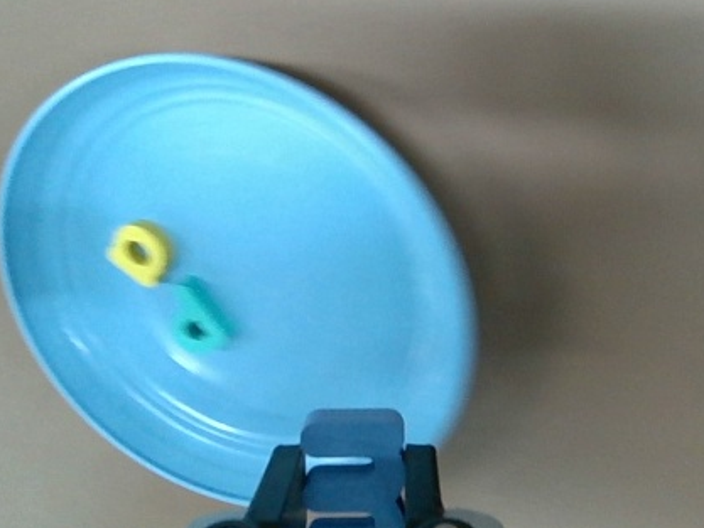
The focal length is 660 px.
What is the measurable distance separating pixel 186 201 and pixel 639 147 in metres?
0.169

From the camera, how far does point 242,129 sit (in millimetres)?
239

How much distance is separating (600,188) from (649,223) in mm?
21

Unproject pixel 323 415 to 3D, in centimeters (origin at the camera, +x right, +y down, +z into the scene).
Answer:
(-0.6, 3.5, 15.2)

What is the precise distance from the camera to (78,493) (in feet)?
1.224

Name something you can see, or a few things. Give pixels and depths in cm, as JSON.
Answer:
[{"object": "blue plate", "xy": [238, 262], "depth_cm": 26.7}]

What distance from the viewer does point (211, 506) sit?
0.344 meters

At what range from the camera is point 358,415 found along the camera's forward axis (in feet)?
0.498

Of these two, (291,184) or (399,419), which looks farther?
(291,184)

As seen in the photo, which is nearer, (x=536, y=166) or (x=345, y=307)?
(x=536, y=166)

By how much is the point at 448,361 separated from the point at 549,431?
0.197 ft

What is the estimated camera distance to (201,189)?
0.258 m

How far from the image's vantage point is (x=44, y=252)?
28.2 cm

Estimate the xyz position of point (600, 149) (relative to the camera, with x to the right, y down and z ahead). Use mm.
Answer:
(82, -38, 211)

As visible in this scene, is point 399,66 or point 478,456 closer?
point 399,66

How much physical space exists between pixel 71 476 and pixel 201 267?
6.85 inches

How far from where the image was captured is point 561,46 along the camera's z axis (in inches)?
7.91

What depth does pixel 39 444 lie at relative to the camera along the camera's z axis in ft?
1.196
